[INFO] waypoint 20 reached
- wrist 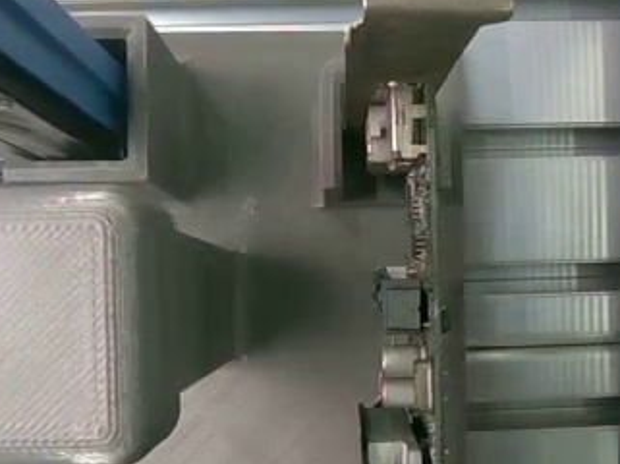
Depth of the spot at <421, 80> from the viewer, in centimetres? 13.2cm
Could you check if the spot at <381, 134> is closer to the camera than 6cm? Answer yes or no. No
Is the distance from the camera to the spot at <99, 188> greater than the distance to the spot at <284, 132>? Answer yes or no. No
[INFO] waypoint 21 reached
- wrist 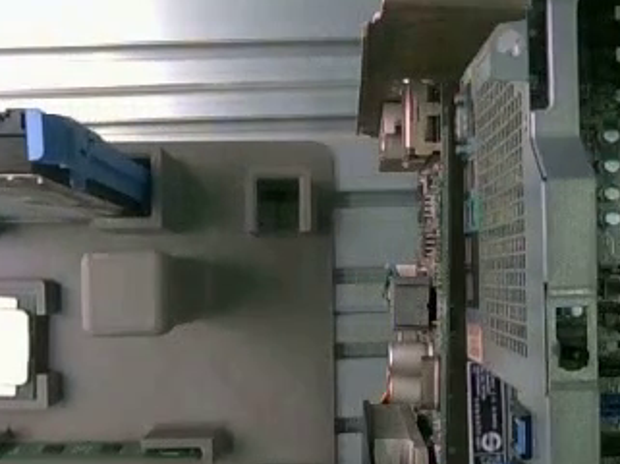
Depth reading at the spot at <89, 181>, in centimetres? 29.5cm
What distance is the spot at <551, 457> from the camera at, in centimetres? 22.8cm
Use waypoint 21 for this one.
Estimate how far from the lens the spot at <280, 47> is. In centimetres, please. 41.3cm
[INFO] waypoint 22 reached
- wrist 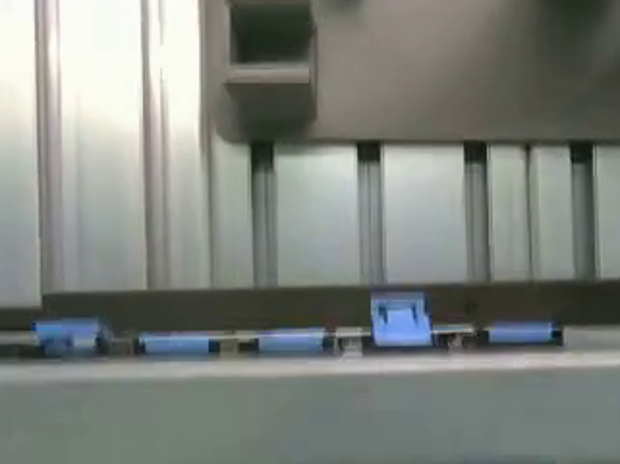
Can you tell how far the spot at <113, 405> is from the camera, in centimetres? 11.3cm
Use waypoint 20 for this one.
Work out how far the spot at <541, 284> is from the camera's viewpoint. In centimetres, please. 21.8cm
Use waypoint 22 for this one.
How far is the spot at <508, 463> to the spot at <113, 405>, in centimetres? 5.9cm
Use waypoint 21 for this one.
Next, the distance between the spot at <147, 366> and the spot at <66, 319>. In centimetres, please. 4.8cm
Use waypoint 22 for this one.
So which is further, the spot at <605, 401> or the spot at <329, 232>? The spot at <329, 232>
